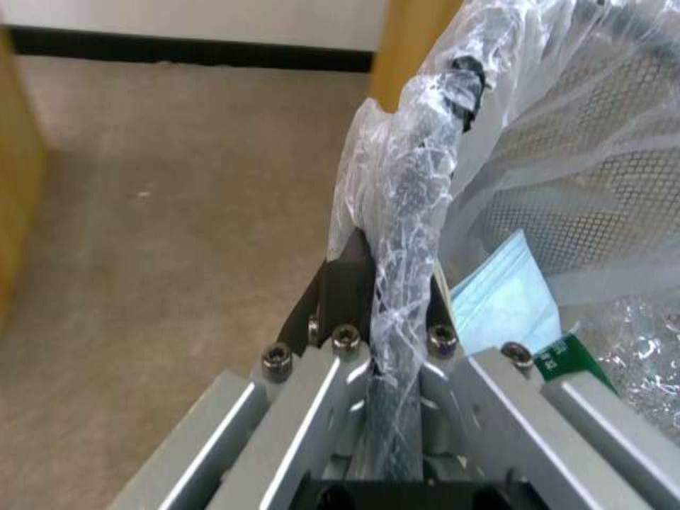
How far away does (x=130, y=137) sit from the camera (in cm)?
66.7

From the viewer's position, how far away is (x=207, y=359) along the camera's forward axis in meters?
0.474

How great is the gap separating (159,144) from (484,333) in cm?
67.0

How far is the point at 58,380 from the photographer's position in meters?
0.426

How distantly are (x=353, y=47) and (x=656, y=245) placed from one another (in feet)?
2.776

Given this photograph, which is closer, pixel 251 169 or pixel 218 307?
pixel 218 307

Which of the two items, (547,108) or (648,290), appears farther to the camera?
(648,290)

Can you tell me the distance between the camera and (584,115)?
17.4 centimetres

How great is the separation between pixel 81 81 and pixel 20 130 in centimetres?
27.8

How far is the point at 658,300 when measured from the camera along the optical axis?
7.53 inches

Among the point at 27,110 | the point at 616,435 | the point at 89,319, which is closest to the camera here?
the point at 616,435

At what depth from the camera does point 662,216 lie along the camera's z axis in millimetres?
180

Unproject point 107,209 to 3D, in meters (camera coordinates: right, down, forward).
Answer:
(-0.391, -0.056, 0.574)

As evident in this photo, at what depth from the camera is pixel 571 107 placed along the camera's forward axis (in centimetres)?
17.1

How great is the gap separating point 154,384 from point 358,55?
0.774 m

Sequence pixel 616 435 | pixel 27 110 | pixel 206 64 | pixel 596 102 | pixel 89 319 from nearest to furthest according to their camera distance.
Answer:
pixel 616 435
pixel 596 102
pixel 89 319
pixel 27 110
pixel 206 64

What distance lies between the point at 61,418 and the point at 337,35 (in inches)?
31.76

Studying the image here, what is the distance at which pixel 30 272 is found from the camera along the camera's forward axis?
0.491 metres

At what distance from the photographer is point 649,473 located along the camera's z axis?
0.200 ft

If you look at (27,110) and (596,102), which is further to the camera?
(27,110)

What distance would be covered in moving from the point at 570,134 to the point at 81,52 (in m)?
0.933

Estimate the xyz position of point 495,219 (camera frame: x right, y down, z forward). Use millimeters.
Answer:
(100, -17, 224)

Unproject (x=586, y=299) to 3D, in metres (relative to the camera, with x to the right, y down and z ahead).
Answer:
(0.151, 0.021, 0.212)
